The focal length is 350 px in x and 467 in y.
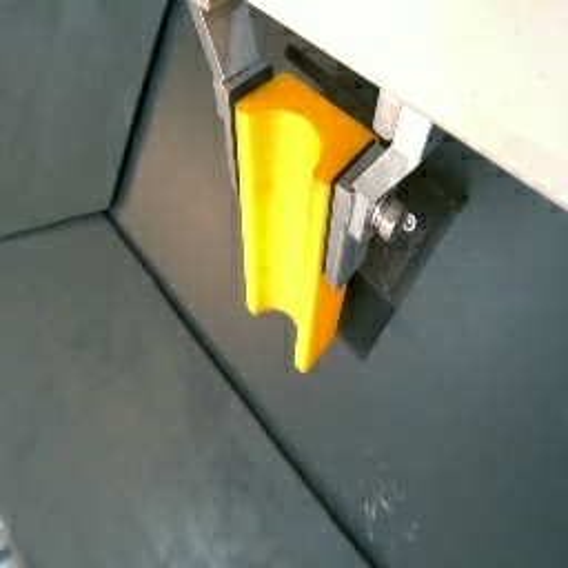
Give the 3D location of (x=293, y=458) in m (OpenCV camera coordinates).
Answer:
(0.016, 0.124, 0.328)

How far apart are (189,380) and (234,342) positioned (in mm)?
52

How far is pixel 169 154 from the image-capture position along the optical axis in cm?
34.9

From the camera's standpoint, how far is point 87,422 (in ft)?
1.077

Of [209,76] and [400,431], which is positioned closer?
[400,431]

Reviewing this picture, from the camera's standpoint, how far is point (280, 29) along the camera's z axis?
0.276 m

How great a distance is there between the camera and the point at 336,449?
30.5cm

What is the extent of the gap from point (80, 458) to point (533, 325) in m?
0.376

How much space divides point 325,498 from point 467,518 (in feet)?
0.382

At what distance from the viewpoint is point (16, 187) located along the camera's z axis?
36.6 centimetres

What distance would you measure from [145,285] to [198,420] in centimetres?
12.6

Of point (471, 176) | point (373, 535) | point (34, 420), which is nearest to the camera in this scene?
point (471, 176)

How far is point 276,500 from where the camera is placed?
30.9 centimetres

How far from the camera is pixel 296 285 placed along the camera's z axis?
17.3 centimetres

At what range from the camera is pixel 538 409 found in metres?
0.229

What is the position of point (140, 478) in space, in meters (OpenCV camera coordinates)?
(-0.125, 0.133, 0.314)

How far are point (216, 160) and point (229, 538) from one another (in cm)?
25.4

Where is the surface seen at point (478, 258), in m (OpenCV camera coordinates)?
(0.137, -0.013, 0.234)

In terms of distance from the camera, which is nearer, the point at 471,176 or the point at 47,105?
the point at 471,176

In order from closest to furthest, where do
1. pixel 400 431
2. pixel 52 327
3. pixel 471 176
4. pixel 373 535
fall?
pixel 471 176 → pixel 400 431 → pixel 373 535 → pixel 52 327

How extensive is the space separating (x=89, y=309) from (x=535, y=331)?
0.393 meters

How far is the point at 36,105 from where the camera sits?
33.5 centimetres

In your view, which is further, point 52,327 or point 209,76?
point 52,327
